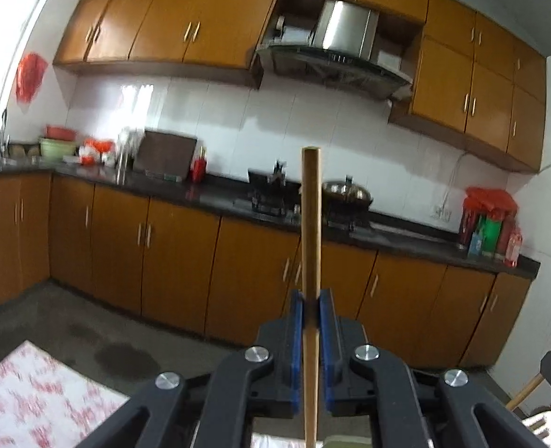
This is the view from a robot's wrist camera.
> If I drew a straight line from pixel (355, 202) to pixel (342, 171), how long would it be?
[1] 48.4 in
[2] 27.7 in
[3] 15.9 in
[3] 15.9 in
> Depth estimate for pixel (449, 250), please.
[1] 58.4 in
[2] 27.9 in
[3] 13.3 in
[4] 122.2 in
[1] 58.4 in
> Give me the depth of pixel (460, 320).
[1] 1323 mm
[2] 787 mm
[1] 1323 mm
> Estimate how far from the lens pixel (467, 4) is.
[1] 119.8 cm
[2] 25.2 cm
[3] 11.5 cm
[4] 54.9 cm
[1] 119.8 cm
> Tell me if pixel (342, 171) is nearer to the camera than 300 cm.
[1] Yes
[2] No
[1] Yes
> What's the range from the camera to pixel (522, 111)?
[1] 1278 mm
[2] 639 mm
[1] 1278 mm
